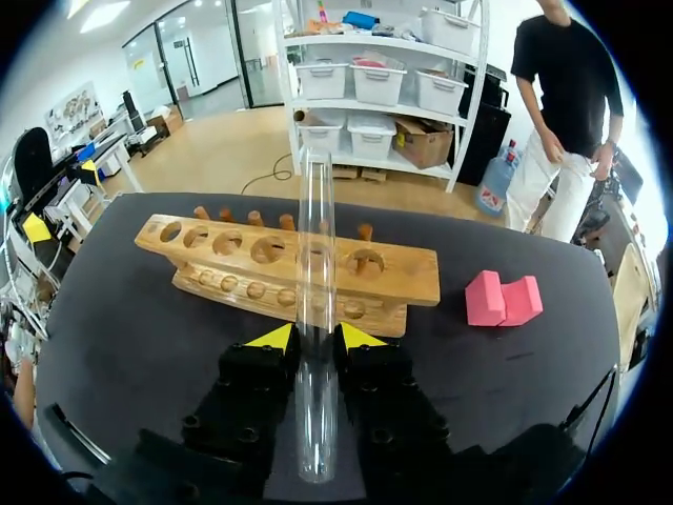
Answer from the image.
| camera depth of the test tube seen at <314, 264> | 112mm |
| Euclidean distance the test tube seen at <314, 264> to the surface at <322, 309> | 23mm |
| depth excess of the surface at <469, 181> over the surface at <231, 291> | 1245mm |
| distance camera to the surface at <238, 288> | 195mm |
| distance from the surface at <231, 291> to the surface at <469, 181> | 1847mm |
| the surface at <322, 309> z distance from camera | 103mm |
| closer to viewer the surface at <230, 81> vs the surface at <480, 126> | the surface at <480, 126> |
